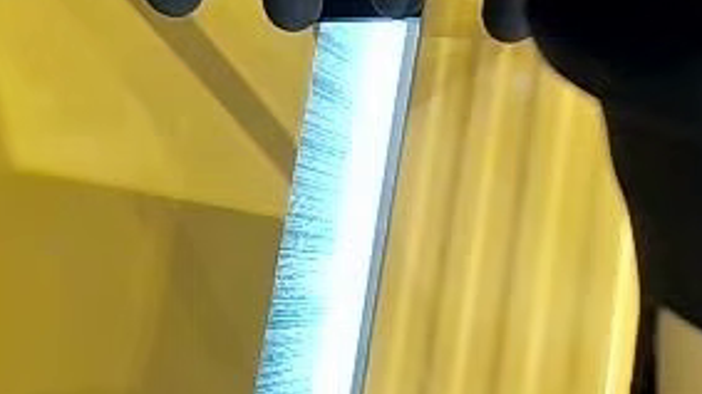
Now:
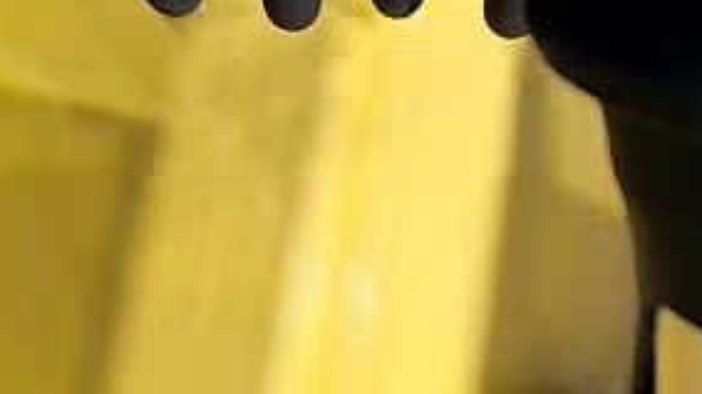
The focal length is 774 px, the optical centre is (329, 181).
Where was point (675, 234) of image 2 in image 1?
on the gripper
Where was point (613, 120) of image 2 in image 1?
on the gripper
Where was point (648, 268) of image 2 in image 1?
on the gripper
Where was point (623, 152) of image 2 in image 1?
on the gripper
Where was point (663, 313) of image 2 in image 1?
on the gripper
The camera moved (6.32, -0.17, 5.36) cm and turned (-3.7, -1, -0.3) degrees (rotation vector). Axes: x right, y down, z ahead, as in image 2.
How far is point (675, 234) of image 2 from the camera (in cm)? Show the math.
Same point in image 1: it moves with the camera, so can't triangulate
Depth ≈ 6.2 cm
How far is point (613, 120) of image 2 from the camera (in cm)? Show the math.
Same point in image 1: it moves with the camera, so can't triangulate
Depth ≈ 6.2 cm
